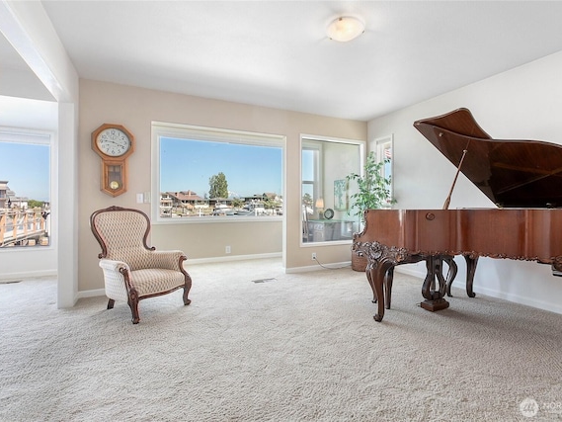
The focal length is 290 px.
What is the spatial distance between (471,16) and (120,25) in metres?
2.82

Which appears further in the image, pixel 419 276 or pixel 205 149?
pixel 205 149

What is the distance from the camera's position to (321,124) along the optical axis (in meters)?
4.83

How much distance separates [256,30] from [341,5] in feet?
2.40

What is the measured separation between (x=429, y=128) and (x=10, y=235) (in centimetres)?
571

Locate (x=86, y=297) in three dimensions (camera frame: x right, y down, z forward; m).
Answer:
(-2.19, 0.98, 3.44)

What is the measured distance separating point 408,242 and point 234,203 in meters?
4.11

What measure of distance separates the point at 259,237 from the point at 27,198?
3726mm

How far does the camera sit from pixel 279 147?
6165 mm

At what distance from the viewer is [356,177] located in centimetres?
481

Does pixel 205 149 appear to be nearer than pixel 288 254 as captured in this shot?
No

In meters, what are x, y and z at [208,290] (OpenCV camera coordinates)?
(-0.89, 0.98, 3.70)

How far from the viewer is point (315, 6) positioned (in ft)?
7.19

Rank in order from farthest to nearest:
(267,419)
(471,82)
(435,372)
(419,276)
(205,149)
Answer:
(205,149), (419,276), (471,82), (435,372), (267,419)

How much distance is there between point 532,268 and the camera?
293cm

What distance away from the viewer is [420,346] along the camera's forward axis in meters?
2.10

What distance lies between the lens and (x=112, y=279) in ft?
9.25

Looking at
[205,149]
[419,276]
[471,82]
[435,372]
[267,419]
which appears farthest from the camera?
[205,149]

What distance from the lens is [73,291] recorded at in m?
3.18

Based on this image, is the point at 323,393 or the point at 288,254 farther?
the point at 288,254

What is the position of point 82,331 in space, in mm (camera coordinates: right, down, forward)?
(-1627, 992, 2505)

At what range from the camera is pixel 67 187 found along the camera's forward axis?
10.3ft

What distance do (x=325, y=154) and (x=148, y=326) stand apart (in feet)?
12.1
